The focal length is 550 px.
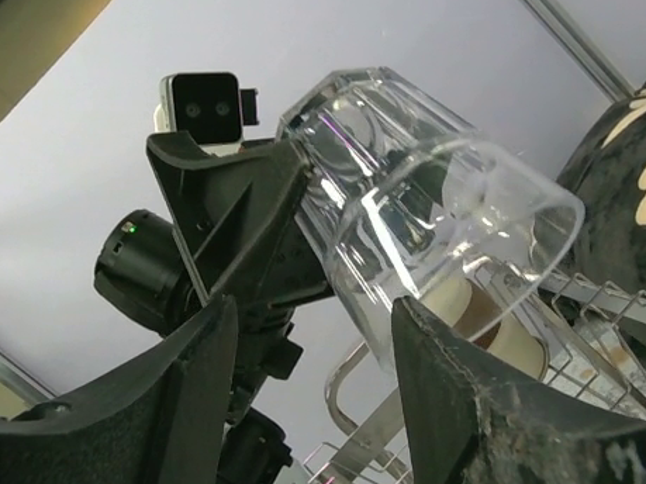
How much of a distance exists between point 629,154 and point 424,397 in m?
0.686

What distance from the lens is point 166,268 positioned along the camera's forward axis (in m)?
0.325

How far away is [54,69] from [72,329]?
16.18 inches

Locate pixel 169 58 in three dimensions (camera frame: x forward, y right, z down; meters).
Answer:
(0.844, -0.238, -0.285)

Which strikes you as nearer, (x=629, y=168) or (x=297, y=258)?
(x=297, y=258)

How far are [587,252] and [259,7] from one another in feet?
1.954

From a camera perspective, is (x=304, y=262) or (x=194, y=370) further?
(x=304, y=262)

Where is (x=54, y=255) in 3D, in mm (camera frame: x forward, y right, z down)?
(866, -426, 21)

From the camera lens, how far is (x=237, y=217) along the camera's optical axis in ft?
0.727

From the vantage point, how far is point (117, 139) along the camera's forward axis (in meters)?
0.852

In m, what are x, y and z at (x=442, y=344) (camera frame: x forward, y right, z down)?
(0.103, 0.022, 0.019)

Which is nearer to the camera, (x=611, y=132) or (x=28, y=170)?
(x=611, y=132)

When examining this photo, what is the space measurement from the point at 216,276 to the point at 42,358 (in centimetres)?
79.2

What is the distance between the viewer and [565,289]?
407 millimetres

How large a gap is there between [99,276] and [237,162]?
173 millimetres

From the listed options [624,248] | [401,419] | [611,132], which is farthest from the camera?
[611,132]

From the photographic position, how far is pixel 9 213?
849 millimetres

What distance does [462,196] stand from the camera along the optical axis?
16.5 centimetres

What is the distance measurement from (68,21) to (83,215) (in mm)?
1775

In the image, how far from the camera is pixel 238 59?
85.5 centimetres

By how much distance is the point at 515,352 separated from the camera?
383mm

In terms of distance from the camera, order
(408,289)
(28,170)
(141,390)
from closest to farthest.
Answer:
(141,390)
(408,289)
(28,170)

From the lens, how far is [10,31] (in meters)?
2.232
